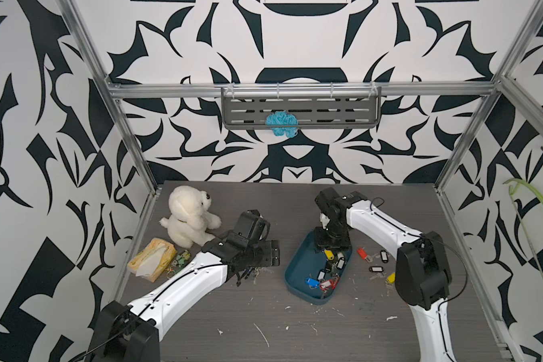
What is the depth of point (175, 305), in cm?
47.7
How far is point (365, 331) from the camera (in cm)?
87.1
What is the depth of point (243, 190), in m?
1.245
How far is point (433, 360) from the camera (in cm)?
63.2
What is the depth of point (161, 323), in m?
0.447
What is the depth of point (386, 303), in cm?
92.3
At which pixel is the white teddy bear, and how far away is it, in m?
(189, 222), 0.923 m
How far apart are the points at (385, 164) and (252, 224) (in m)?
0.767
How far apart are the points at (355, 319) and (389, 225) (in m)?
0.383
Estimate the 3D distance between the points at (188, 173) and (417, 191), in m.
0.927
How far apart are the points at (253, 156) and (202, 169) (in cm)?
21.7
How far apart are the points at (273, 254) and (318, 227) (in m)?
0.190
